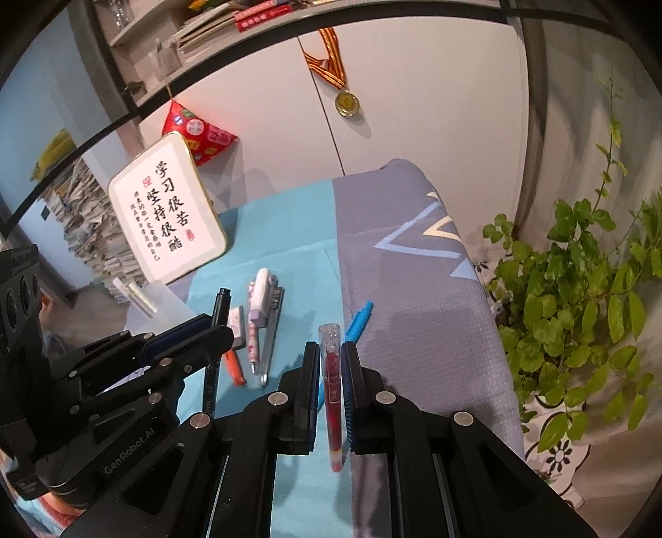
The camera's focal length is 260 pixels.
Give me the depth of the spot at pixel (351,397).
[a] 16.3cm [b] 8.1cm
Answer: [b]
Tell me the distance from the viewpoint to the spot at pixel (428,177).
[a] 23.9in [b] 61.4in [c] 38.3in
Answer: [a]
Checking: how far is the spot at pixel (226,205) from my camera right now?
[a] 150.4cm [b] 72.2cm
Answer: [b]
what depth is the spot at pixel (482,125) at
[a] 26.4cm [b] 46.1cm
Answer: [b]
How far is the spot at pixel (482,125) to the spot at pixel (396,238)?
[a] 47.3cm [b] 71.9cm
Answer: [a]
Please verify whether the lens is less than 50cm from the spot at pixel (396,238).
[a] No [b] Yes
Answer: [b]
